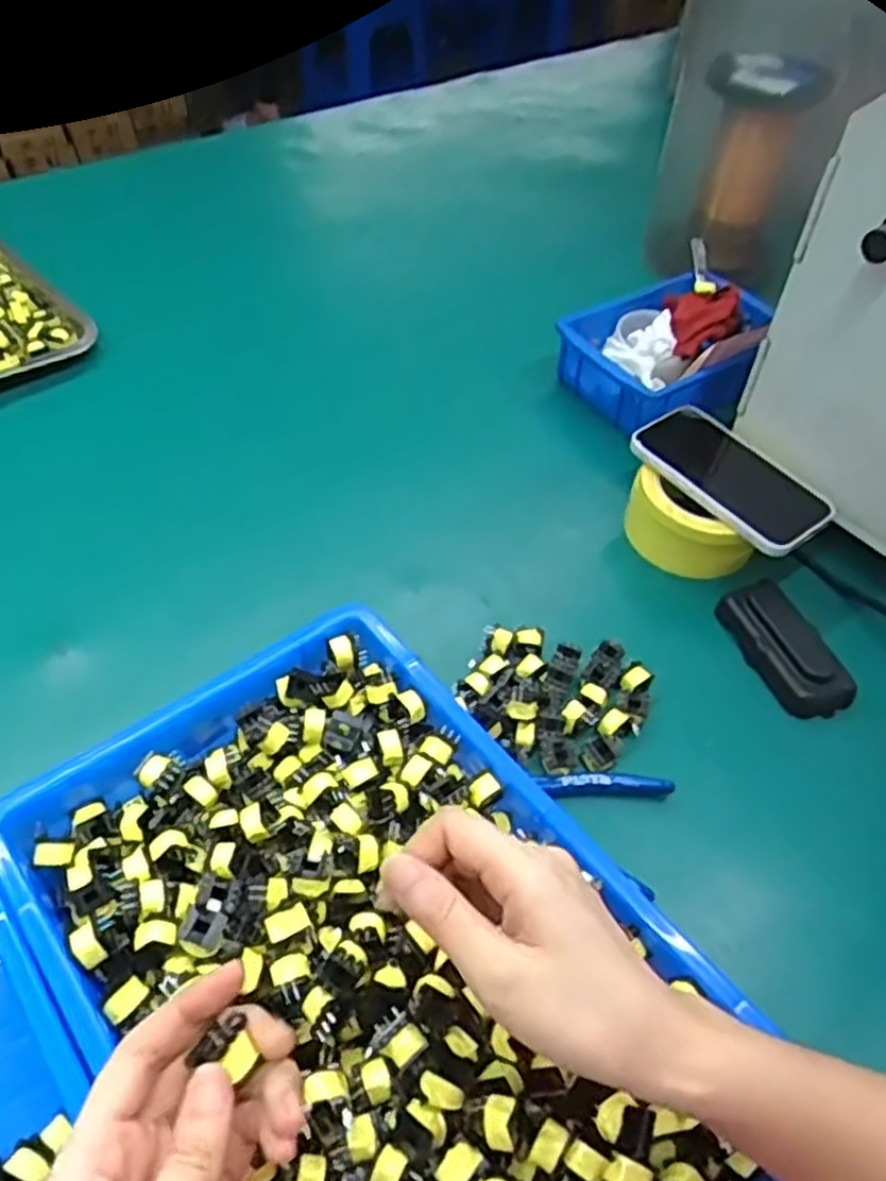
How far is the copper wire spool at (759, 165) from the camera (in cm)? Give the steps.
Opposite edges: (802, 58), (710, 267)
Real span ≈ 22.7 cm
Apparent span = √((802 - 710)² + (267 - 58)²) = 228 px
Focal length ≈ 810 px
Depth = focal length · real span / apparent span = 810 · 22.7 / 228 = 80.6 cm
